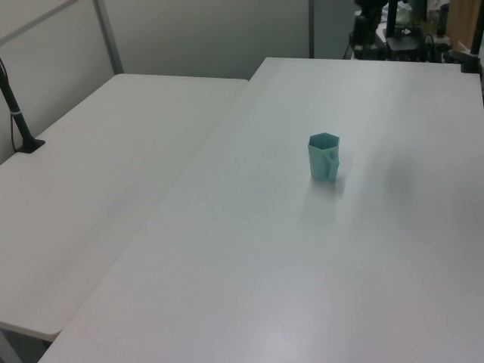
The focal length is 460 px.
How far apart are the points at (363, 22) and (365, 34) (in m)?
0.04
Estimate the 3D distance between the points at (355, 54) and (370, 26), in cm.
7.0
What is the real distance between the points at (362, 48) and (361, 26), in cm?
6.1
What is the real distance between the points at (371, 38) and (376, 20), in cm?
5.8
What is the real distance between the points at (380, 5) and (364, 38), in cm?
7.5
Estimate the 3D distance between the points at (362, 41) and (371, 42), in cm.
12.5
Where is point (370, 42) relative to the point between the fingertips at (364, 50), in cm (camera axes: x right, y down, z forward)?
2.4, -2.6, 2.6
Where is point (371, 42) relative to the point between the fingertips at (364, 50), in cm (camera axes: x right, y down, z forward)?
2.5, -2.6, 2.5
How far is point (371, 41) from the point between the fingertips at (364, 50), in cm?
4.4
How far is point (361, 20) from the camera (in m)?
1.01
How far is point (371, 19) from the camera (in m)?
1.04
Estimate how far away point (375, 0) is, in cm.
100.3
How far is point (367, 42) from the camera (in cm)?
114.4
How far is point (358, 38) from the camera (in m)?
1.03
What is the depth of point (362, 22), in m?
1.01
